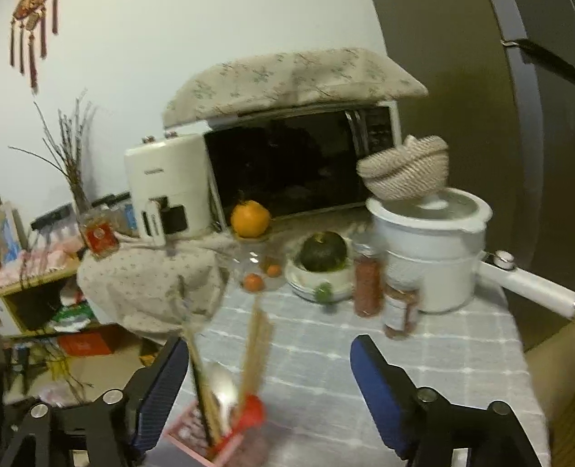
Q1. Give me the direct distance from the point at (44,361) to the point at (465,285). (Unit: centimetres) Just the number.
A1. 150.3

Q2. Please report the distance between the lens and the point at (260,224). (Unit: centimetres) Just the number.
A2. 55.8

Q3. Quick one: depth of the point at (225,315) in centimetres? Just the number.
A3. 54.3

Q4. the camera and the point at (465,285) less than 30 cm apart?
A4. No

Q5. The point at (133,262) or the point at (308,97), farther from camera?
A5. point at (133,262)

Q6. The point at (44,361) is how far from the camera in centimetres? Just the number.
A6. 78.0

